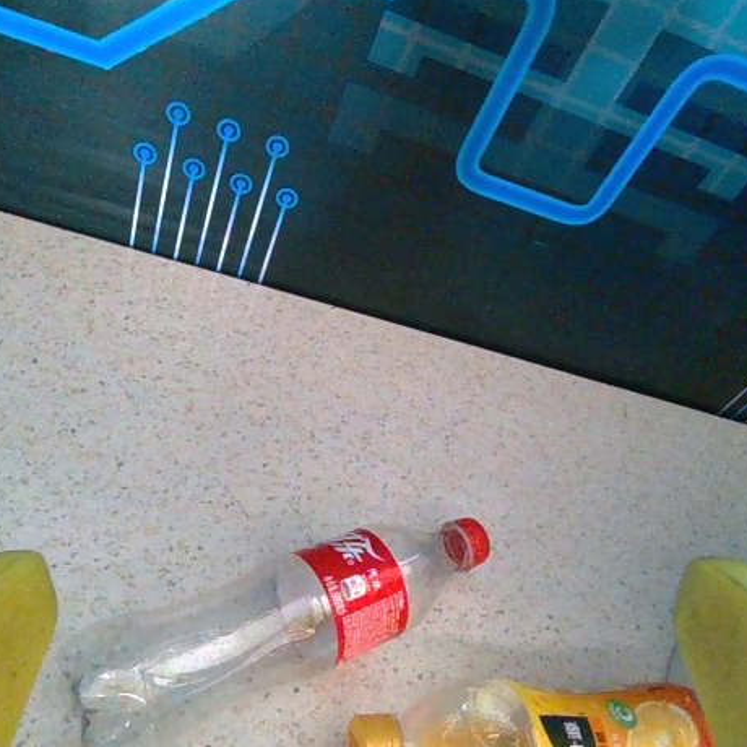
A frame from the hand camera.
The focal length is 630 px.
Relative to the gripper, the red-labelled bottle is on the left.
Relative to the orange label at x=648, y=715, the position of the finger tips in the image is higher.
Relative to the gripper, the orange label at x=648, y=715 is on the right.
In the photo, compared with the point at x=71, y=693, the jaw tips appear higher.
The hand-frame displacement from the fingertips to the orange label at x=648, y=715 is 15 centimetres right, 24 centimetres down and 14 centimetres forward.
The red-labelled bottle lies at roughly 31 centimetres from the camera.
